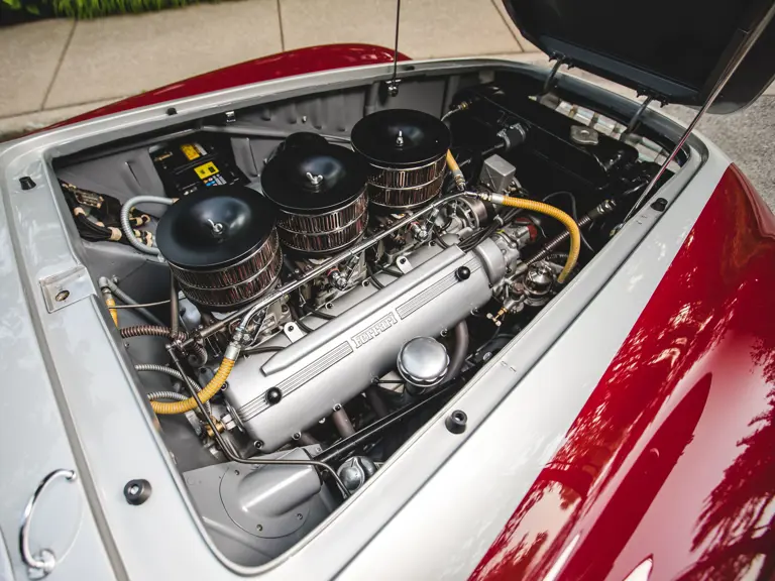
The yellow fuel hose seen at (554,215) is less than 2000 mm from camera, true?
yes
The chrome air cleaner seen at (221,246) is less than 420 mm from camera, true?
no
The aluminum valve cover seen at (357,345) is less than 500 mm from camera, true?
no
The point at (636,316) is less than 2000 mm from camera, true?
yes
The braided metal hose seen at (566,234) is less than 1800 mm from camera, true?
yes
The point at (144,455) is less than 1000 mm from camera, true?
yes
